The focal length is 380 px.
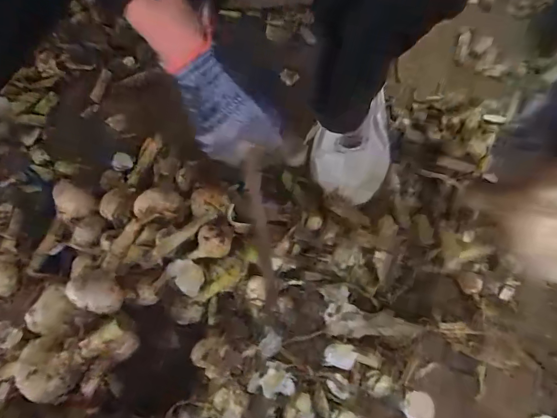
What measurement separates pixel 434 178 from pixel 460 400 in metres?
0.26

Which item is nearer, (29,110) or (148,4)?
(148,4)

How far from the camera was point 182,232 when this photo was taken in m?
0.40

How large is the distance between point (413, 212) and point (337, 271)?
4.79 inches

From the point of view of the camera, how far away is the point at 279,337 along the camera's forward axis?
1.401 ft

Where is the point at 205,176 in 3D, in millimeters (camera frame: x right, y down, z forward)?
(-92, -40, 471)

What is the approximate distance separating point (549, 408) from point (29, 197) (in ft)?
2.21

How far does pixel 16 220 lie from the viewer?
1.531 feet

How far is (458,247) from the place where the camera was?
18.21 inches

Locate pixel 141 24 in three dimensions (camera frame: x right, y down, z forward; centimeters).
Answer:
(-9.9, -13.1, 26.8)

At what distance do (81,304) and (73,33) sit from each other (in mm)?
424

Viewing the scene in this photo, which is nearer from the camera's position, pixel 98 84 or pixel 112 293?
pixel 112 293

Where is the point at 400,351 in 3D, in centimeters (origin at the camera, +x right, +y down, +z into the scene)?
(13.6, 16.1, 43.1)

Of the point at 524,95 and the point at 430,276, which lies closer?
the point at 430,276

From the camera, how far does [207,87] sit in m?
0.28

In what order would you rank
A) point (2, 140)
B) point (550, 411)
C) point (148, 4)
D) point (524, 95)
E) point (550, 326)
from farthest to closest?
point (524, 95) > point (2, 140) > point (550, 326) > point (550, 411) > point (148, 4)

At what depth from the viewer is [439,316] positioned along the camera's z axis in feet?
1.48

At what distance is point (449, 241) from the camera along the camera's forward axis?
1.520 ft

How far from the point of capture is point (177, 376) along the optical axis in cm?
51.1

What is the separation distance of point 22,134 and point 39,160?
51 millimetres

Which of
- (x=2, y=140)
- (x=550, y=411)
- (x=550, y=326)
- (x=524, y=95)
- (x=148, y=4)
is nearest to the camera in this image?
(x=148, y=4)

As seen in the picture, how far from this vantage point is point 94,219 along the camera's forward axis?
442 mm

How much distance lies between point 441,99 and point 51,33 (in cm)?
57.5
